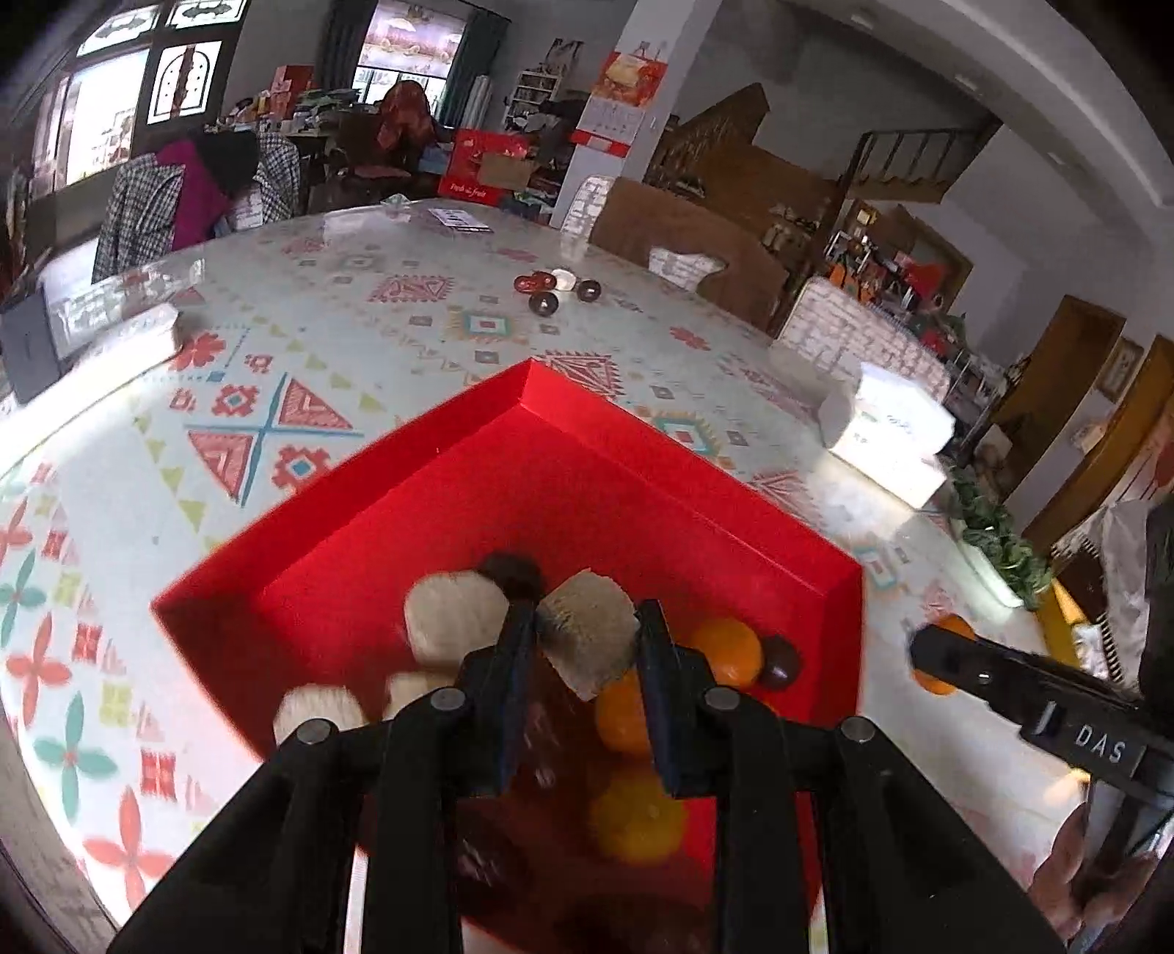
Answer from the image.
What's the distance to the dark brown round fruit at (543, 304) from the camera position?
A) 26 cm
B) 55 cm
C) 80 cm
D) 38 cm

D)

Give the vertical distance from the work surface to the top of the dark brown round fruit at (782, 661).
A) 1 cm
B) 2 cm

B)

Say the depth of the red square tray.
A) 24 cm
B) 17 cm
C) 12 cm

A)

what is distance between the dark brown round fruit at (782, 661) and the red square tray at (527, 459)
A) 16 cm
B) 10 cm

A)

